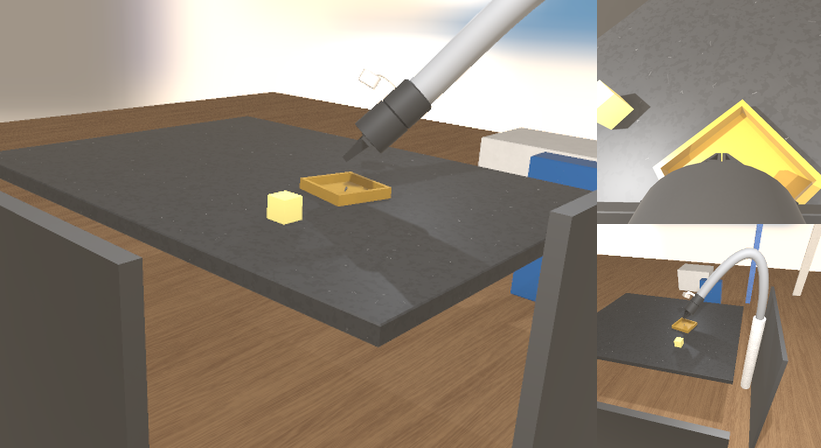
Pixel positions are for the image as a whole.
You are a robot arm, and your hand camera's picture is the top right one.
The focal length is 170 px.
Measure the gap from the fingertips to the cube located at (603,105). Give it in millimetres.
About 173 mm.

